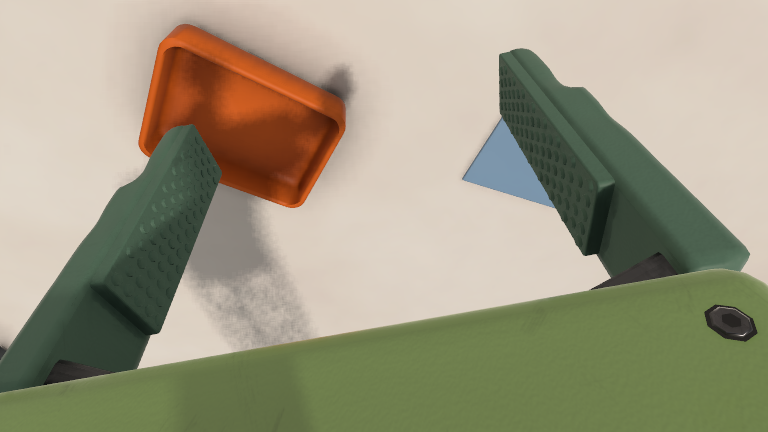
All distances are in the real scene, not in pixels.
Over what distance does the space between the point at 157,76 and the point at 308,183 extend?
12.7 cm

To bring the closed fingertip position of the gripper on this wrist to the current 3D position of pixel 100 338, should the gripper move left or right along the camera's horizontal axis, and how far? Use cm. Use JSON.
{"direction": "left", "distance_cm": 5.0}

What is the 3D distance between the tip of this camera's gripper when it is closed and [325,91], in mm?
179

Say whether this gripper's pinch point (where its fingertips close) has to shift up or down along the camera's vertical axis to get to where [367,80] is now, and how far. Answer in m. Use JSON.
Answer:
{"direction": "up", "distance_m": 0.070}

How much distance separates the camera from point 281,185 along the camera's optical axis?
35.5 cm

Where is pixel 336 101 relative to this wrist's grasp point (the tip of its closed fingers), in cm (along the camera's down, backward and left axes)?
(-5.2, -16.3, 2.4)

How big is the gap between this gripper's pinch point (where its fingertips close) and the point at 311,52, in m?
0.179

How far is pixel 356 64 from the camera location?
30.2cm

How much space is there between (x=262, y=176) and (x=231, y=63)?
0.359 ft

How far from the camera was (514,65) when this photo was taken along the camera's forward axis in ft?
0.398

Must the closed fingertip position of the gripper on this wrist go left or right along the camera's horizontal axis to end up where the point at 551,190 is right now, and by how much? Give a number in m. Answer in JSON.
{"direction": "right", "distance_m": 0.056}

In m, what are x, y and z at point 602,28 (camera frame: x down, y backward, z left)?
(-0.138, -0.296, -0.161)

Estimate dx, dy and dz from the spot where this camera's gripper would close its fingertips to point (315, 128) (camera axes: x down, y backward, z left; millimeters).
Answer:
(-37, -188, 44)

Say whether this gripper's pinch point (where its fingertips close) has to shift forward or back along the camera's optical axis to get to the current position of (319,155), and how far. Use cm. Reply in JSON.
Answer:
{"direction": "forward", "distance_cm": 18.8}

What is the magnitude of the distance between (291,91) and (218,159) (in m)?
0.102

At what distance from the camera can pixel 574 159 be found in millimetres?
87

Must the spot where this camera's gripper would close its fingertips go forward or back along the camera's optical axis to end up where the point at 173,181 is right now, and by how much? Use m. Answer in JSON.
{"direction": "back", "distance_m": 0.022}

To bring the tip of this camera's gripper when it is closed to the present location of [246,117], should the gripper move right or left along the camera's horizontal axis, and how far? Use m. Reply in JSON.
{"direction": "left", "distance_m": 0.097}

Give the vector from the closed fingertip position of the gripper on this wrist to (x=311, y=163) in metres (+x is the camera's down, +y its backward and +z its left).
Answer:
(-0.011, -0.205, 0.050)

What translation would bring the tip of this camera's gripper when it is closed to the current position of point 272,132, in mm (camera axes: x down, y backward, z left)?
(-34, -188, 79)
